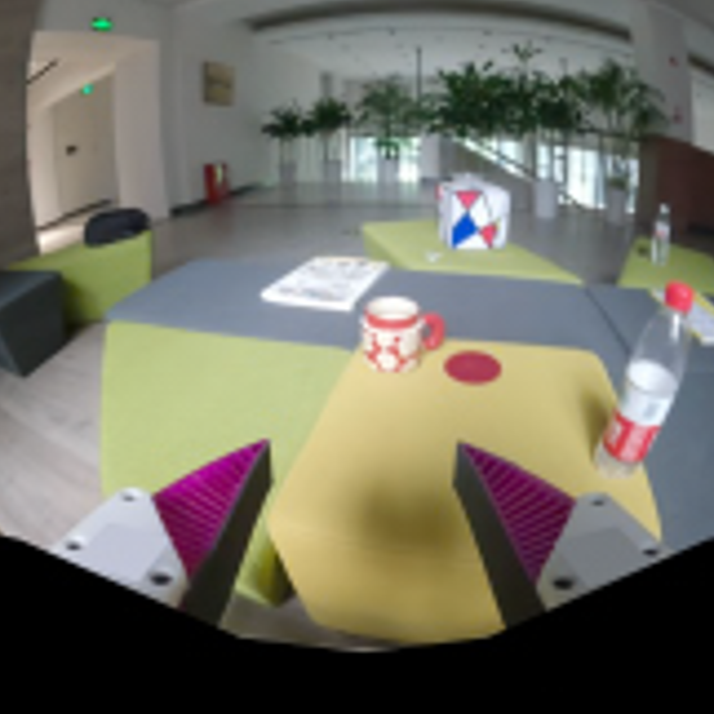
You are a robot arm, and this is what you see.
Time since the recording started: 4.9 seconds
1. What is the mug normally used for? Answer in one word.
Drinking
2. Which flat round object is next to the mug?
The red disc
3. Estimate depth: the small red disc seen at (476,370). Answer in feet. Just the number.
2
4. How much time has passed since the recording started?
4.9 seconds
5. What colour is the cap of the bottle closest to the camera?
The cap of the closest bottle is red.
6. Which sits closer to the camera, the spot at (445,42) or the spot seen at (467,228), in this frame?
spot seen at (467,228)
